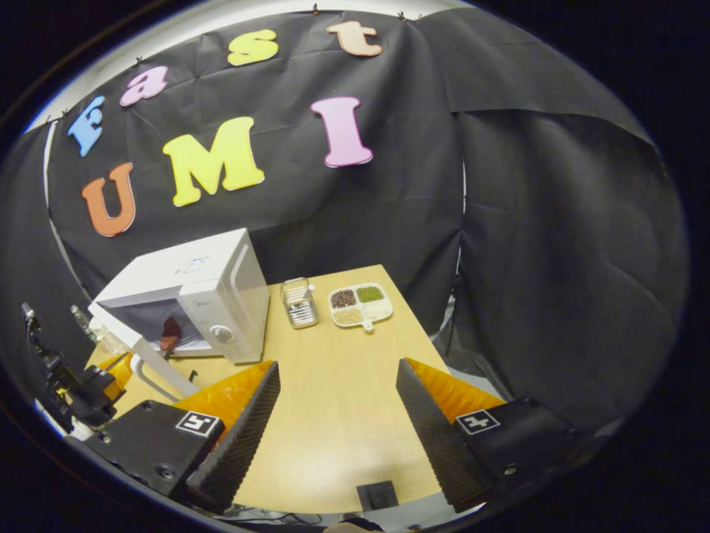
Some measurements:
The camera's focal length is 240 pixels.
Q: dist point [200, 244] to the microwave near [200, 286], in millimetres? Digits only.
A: 246
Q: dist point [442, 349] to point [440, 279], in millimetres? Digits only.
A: 605
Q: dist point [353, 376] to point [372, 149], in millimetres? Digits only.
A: 759
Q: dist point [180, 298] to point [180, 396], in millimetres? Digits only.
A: 295
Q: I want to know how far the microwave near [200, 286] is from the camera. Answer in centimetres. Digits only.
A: 34.7
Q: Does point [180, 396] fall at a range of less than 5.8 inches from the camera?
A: No
